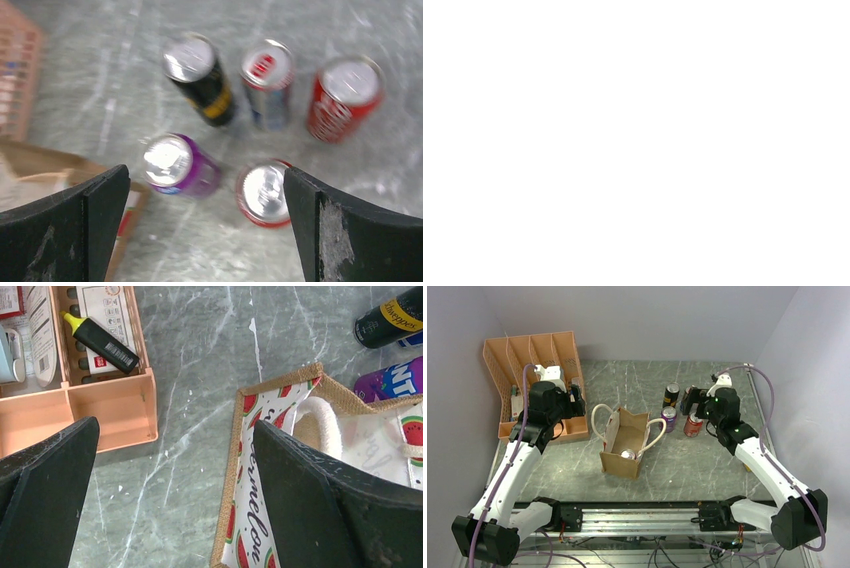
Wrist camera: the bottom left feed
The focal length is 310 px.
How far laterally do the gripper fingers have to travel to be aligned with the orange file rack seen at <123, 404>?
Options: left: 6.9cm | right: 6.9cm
left: 6.9cm
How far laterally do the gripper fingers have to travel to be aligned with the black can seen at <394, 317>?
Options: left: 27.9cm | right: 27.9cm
right: 27.9cm
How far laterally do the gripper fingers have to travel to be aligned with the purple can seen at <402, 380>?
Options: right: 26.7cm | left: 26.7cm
right: 26.7cm
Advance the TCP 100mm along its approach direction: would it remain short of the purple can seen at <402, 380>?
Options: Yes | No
Yes
